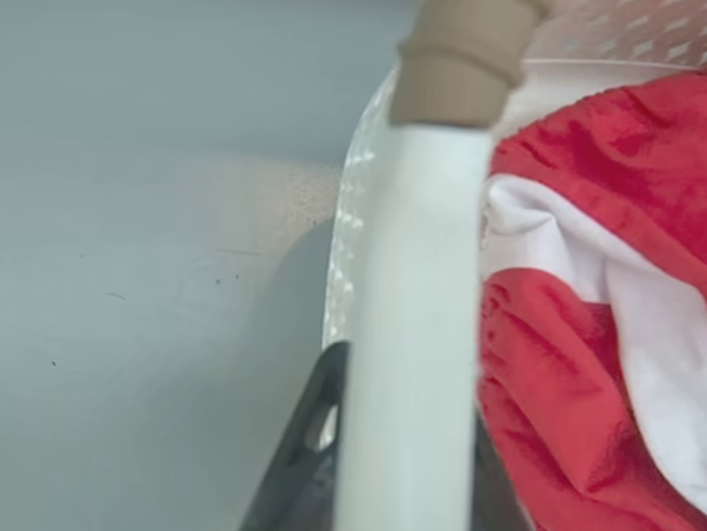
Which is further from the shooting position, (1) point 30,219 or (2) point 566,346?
(1) point 30,219

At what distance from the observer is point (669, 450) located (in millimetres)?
158

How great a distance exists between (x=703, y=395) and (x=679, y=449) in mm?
14

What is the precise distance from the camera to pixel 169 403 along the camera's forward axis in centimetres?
35.4

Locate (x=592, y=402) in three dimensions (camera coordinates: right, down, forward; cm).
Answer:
(5.8, 3.3, 16.3)

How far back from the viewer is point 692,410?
15.7 cm

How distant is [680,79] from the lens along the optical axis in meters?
0.182

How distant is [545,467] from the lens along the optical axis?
0.171 metres

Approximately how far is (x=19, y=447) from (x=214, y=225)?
0.148 m

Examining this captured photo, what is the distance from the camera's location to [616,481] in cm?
16.8

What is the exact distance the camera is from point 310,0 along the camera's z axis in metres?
0.394

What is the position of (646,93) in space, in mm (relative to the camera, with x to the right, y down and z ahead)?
(76, -44, 179)

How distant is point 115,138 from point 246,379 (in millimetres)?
141

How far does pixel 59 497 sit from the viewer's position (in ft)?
1.109

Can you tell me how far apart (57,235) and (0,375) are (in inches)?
2.94

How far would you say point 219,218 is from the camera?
0.372 metres

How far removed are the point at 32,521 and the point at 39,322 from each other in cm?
9.9

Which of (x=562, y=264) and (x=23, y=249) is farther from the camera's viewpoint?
(x=23, y=249)

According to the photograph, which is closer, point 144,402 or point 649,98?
point 649,98

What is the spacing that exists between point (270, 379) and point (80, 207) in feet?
0.429

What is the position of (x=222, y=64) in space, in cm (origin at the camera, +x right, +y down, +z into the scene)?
(-6.8, -10.6, 38.2)
